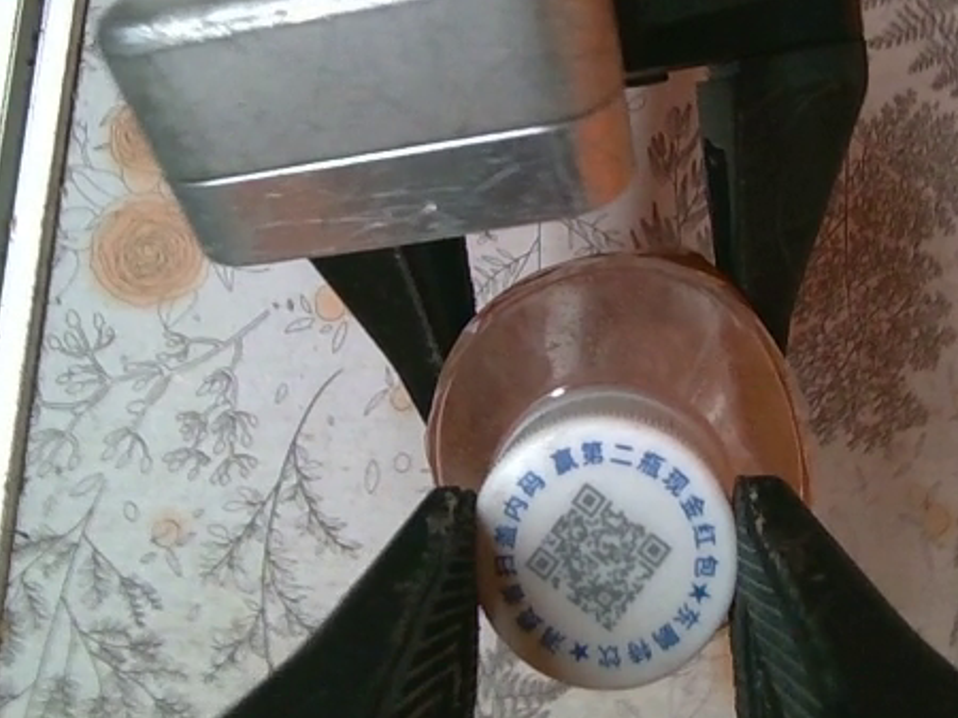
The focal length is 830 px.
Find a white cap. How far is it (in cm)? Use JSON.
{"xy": [605, 518], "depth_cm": 8.6}
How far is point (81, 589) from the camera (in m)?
0.271
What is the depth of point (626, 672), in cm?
8.7
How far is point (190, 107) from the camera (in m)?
0.065
